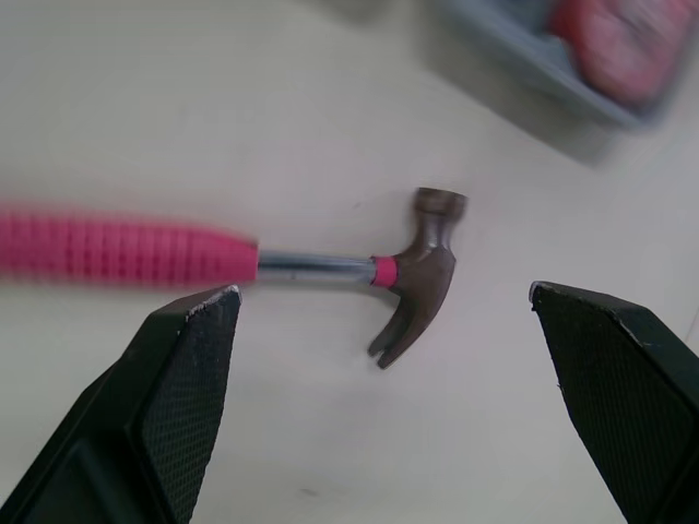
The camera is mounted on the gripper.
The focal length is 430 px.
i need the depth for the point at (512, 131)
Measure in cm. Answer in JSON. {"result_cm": 17.6}
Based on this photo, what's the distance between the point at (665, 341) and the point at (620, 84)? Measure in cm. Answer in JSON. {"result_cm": 13.7}
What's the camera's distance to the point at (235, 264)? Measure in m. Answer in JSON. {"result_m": 0.142}
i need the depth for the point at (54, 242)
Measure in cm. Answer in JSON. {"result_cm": 12.4}
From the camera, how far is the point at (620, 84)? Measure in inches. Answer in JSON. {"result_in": 6.4}
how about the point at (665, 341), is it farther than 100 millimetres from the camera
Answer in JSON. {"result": false}
